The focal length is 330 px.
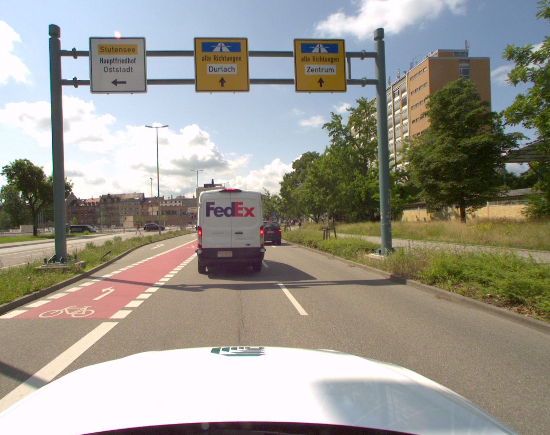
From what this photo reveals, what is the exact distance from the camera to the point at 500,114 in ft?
17.7

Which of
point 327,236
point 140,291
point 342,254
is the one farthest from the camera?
point 327,236

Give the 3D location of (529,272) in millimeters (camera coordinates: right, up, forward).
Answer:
(4507, -984, 6581)

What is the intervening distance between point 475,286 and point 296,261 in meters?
7.11

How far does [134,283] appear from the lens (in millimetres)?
8084

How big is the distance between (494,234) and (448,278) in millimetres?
12084

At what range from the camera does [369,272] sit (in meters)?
10.2

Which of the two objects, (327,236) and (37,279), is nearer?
(37,279)

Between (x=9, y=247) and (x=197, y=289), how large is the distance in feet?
96.6

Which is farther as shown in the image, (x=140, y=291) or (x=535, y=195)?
(x=535, y=195)

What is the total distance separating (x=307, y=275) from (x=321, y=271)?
37.1 inches

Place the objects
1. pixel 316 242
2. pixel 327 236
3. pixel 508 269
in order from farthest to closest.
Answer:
pixel 316 242
pixel 327 236
pixel 508 269

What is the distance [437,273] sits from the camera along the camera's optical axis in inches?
301

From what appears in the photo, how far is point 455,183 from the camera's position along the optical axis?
969 inches

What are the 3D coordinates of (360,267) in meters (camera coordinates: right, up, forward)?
(2.72, -1.62, 11.25)

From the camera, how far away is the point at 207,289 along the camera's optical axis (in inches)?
297

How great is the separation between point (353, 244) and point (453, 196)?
14.5 metres

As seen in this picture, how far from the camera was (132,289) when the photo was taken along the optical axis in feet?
24.0

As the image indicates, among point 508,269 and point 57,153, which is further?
point 57,153

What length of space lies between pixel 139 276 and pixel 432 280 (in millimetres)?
7604

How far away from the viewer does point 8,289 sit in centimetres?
618

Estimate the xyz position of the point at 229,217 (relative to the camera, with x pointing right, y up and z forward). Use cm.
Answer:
(-134, 0, 925)

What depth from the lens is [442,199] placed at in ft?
88.4
